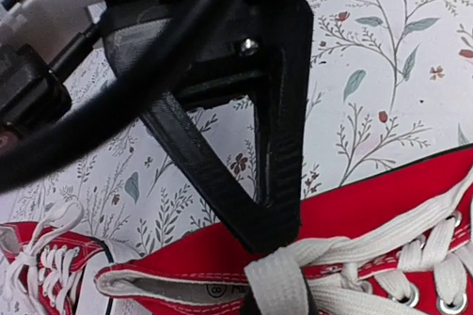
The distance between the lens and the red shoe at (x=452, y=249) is 90mm.
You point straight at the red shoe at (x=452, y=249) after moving 58mm to the right and 9mm up.
